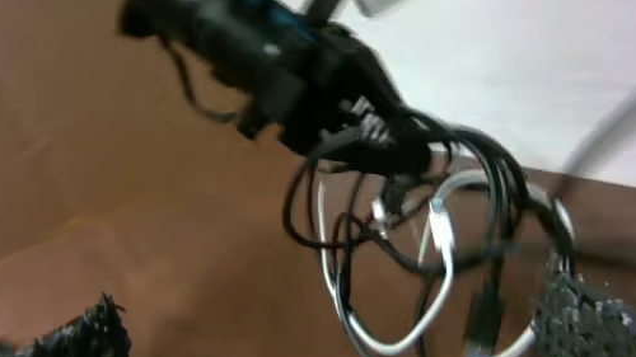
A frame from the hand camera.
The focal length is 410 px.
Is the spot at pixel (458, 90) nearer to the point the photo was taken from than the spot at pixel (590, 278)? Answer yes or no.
No.
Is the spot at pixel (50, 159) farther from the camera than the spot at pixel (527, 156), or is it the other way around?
spot at pixel (50, 159)
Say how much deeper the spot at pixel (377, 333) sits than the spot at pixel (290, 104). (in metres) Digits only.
0.220
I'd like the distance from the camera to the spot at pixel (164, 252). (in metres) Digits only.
0.680
